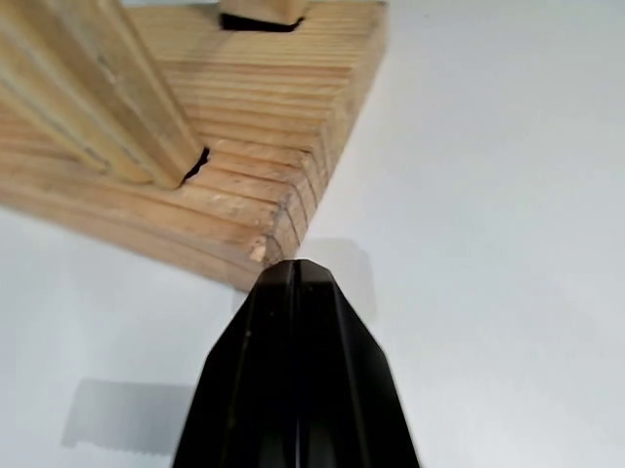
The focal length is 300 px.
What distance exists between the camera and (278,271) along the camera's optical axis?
0.274 feet

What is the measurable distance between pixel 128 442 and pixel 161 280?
5.7cm

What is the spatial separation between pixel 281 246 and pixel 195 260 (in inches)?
1.37

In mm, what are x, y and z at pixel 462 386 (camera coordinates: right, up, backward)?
(48, -41, -90)

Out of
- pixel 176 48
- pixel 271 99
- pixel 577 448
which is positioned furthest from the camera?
pixel 176 48

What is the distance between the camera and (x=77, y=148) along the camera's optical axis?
95 mm

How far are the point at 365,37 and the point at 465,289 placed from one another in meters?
0.125

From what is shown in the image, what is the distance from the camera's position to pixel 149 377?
0.103m

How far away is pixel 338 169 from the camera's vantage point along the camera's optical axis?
0.460 ft

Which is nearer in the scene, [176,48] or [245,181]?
[245,181]

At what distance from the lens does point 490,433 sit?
3.28 inches

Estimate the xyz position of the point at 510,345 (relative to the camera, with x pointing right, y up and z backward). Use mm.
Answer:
(65, -30, -93)

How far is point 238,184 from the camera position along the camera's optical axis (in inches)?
4.14

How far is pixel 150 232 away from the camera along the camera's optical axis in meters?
0.108

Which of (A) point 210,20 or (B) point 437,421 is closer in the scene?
(B) point 437,421

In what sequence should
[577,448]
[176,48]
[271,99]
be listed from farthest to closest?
[176,48] > [271,99] > [577,448]

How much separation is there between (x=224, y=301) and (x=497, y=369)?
0.311ft

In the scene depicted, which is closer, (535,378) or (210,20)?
(535,378)

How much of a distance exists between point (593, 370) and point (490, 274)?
0.125 feet

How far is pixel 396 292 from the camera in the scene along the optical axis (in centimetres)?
10.6

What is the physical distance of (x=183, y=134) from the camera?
10.4cm

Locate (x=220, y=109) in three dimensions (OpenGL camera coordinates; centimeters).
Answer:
(-3.6, 6.0, -12.6)

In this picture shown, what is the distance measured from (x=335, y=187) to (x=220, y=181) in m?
0.053
